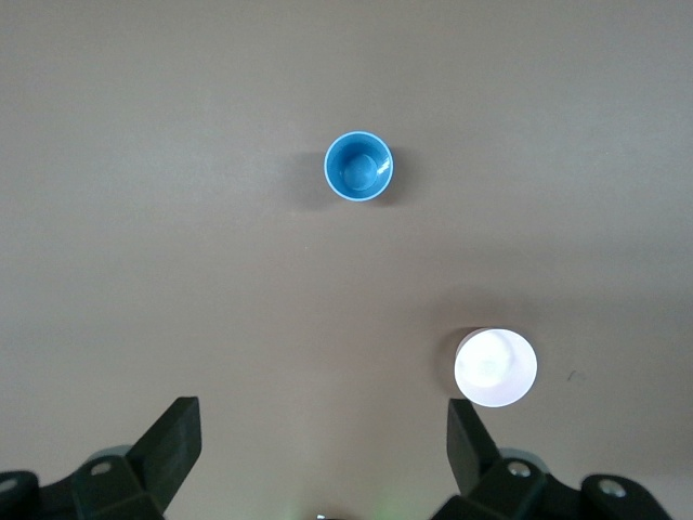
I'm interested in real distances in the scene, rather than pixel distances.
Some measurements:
Going straight from the spot at (x=565, y=490) to the spot at (x=469, y=324) covers 55 centimeters.
The range from the camera to the spot at (x=259, y=384) is 66 centimeters.
Of the spot at (x=265, y=484) and the spot at (x=565, y=490), the lower depth value goes to the spot at (x=565, y=490).
The spot at (x=340, y=321) appears at a camera distance of 65 centimeters.
